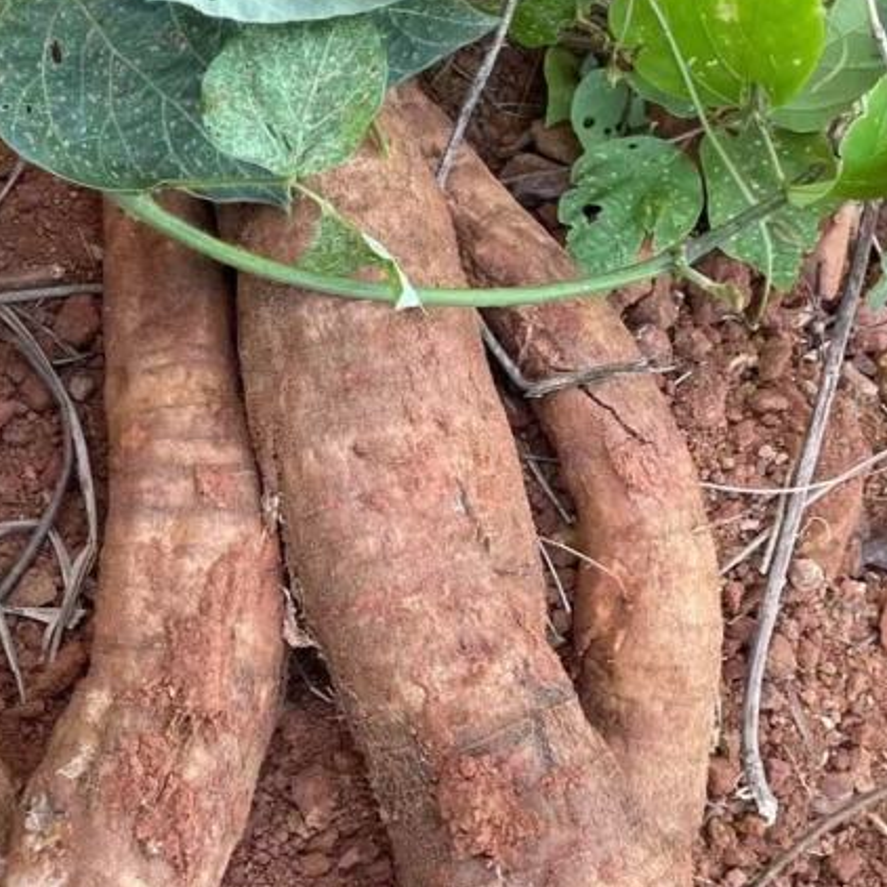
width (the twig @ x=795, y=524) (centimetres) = 0.8
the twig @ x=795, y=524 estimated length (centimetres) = 21.8
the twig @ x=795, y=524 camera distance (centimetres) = 86.0
